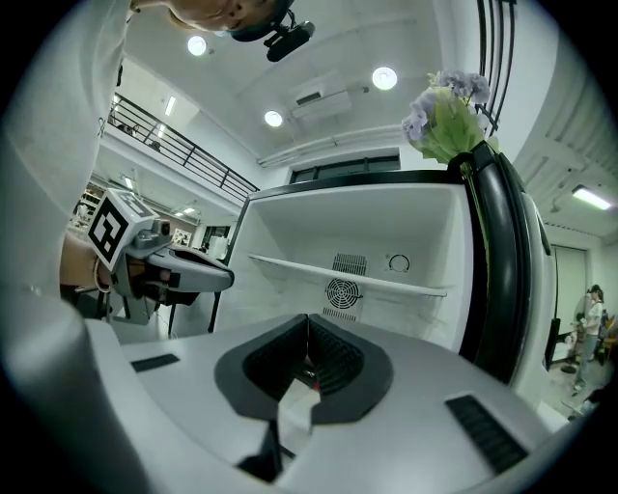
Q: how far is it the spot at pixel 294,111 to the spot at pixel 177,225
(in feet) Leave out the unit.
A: 20
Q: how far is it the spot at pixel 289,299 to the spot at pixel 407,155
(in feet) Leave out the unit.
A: 14
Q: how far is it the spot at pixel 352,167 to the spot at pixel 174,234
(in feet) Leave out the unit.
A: 24
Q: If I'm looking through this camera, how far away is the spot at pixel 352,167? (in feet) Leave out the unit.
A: 13
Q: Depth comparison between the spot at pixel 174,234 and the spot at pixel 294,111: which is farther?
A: spot at pixel 174,234
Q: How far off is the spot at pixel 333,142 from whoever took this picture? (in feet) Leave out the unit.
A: 12
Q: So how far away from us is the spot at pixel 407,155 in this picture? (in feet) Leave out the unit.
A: 9
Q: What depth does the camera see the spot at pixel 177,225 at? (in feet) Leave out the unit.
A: 16
